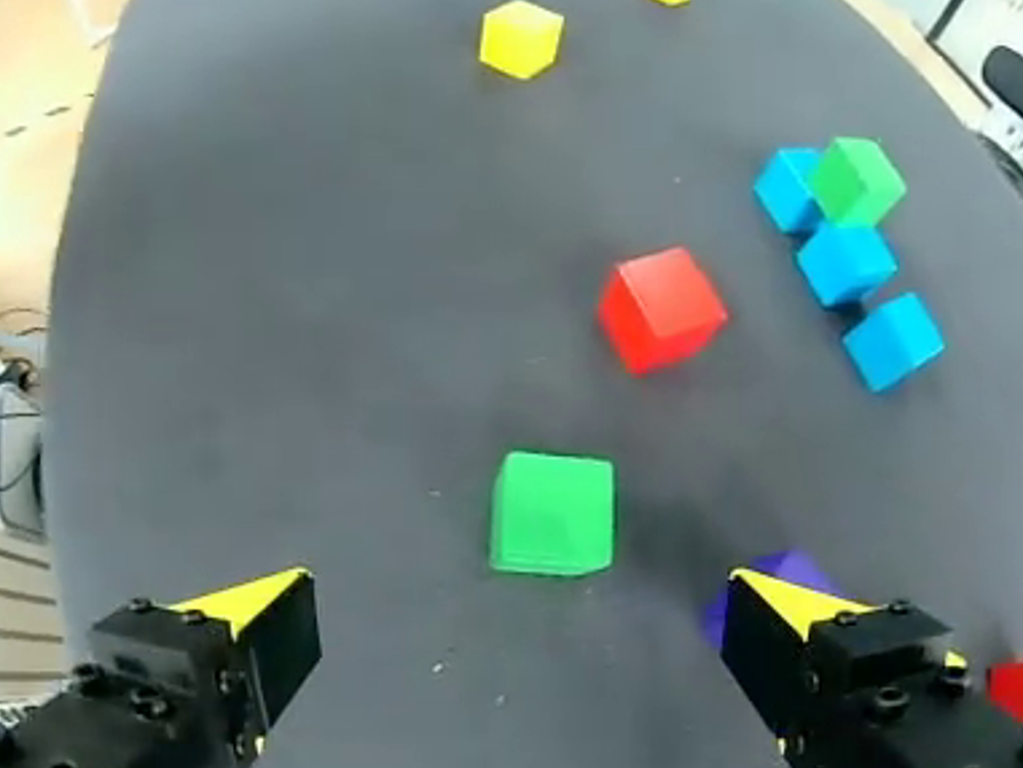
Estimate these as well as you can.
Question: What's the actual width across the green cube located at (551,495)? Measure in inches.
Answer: roughly 1.2 inches

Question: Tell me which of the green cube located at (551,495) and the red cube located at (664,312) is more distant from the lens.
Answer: The red cube, it's more distant.

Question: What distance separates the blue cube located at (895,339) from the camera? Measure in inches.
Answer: About 7.9 inches from the camera.

